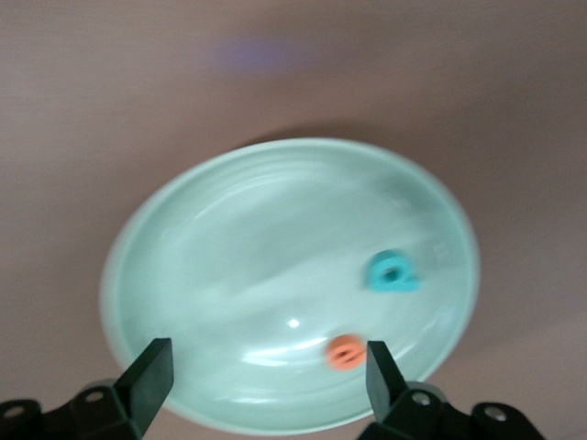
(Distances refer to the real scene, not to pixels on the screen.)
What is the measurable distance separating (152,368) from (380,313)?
14.2cm

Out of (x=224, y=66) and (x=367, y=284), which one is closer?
(x=224, y=66)

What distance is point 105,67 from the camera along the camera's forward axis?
0.153 m

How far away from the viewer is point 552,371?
0.273 m

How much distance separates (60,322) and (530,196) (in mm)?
286

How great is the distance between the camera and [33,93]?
0.155 m

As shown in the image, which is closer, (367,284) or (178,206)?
(178,206)

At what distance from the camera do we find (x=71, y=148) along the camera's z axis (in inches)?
6.58

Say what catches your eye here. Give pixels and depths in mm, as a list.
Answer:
- green plate (230,266): 199 mm

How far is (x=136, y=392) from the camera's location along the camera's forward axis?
11.6cm

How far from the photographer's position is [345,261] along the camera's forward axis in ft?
0.671

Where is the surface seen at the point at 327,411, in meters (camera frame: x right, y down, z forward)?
(0.022, 0.130, 0.242)

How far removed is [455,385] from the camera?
0.886 ft

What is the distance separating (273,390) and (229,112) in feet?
0.603

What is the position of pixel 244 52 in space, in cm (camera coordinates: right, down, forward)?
(-2.3, -7.5, 15.6)

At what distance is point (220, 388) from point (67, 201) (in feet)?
0.483

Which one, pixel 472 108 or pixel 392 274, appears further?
pixel 392 274

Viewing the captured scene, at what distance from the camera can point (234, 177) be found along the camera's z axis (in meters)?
0.171
